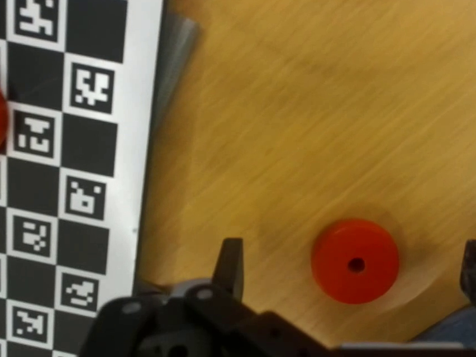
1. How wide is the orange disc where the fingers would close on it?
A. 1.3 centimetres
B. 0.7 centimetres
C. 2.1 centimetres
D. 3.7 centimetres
D
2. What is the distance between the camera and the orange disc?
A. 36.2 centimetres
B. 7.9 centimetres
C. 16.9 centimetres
C
